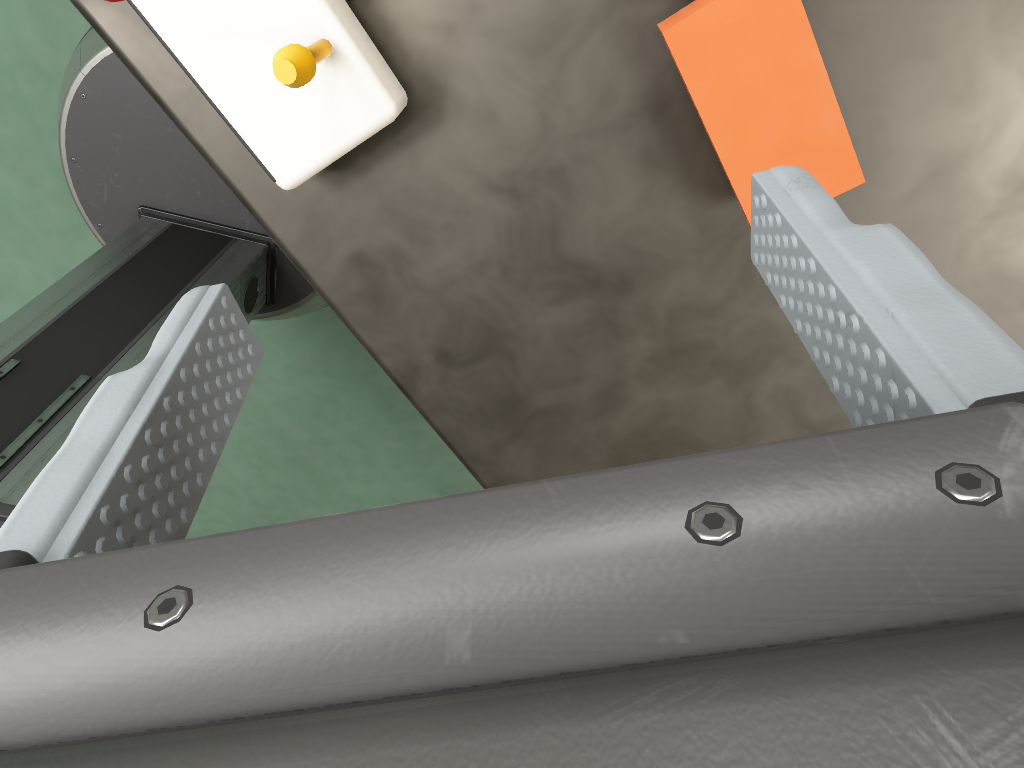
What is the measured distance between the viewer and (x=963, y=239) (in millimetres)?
491

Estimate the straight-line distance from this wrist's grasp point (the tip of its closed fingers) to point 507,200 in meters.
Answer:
0.365

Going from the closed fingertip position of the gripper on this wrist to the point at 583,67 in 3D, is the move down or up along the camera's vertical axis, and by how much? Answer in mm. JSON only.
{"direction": "up", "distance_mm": 177}

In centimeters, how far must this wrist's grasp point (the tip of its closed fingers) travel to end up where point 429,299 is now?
40.7

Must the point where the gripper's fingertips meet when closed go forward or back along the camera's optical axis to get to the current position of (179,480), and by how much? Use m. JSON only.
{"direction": "back", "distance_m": 0.030}

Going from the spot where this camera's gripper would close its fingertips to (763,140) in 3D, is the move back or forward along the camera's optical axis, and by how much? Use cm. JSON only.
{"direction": "forward", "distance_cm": 26.9}

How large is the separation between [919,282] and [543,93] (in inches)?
15.72

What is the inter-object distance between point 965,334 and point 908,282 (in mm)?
14

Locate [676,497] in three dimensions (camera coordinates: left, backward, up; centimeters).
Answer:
(-1.5, -6.3, -1.0)

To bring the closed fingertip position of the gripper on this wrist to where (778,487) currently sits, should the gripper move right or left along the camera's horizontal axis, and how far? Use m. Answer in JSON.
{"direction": "right", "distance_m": 0.028}

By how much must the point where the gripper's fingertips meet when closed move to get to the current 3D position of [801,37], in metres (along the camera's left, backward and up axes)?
(-0.166, -0.236, 0.168)

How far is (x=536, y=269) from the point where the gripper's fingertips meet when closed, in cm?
38.4

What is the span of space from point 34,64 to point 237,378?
153.5 cm

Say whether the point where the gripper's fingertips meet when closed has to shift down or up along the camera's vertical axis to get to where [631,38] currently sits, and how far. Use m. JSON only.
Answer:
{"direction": "up", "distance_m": 0.190}

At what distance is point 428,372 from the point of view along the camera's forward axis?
591mm

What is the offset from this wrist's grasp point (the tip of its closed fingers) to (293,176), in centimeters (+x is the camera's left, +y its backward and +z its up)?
(13.7, -30.4, 11.1)

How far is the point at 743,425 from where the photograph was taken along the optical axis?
0.599 m

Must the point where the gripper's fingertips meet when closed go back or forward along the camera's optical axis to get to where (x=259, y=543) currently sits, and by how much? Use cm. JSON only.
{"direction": "back", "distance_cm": 8.1}

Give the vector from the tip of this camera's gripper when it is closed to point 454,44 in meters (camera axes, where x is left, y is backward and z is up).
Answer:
(0.031, -0.293, 0.191)

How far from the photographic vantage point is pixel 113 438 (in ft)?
0.367
